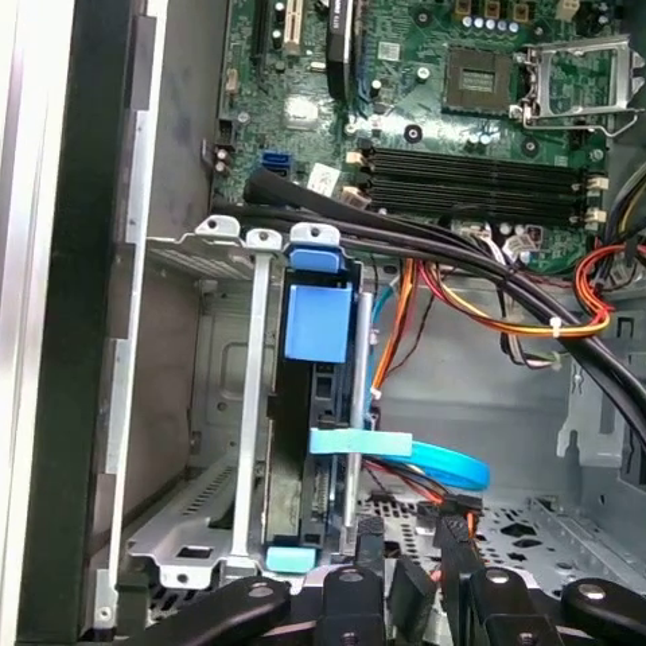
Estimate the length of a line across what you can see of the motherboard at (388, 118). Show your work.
True span ~ 24.6 cm
Opposite edges: (219, 103), (605, 139)
Apparent span = sqrt((605 - 219)**2 + (139 - 103)**2) = 388 px
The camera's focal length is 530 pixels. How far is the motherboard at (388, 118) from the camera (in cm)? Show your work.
Distance = focal length * true span / apparent span = 530 * 24.6 / 388 = 33.6 cm
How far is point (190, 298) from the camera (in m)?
0.316
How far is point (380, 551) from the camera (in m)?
0.131
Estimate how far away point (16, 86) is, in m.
0.340
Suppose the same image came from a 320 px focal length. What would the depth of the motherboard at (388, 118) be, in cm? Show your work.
Distance = focal length * true span / apparent span = 320 * 24.6 / 388 = 20.3 cm
